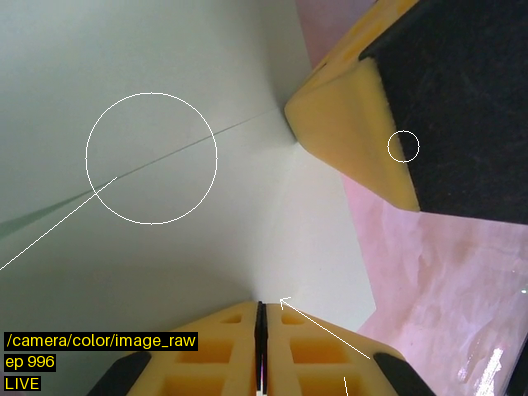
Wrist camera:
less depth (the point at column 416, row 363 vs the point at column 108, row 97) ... the point at column 108, row 97
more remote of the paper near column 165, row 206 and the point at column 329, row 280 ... the point at column 329, row 280
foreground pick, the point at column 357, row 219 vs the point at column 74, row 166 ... the point at column 74, row 166
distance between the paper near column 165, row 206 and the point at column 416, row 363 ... 150 millimetres
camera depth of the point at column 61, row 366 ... 67 millimetres
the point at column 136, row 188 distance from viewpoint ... 72 millimetres
